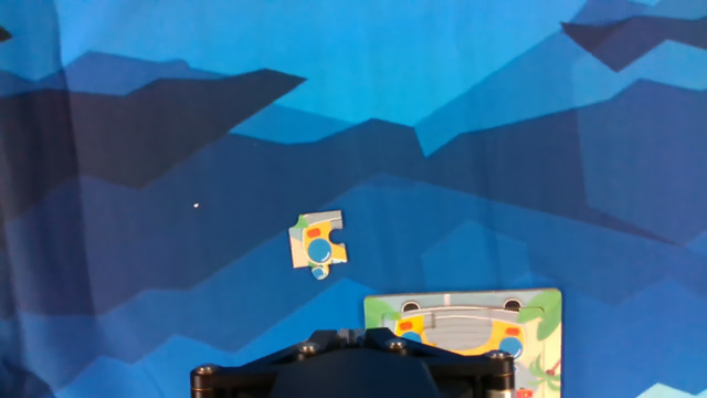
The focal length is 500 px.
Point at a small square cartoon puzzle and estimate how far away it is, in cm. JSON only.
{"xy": [317, 253], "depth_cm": 37.7}
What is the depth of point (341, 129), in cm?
36.2
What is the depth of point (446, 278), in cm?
37.8
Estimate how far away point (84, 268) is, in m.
0.38
